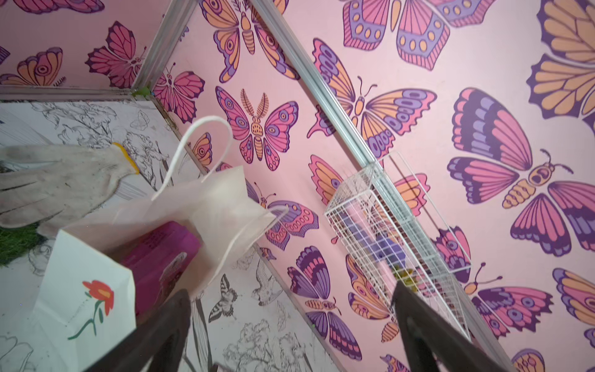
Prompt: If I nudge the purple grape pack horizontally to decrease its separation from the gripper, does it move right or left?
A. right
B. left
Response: A

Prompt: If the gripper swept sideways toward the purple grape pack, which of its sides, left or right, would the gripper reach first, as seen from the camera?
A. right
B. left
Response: A

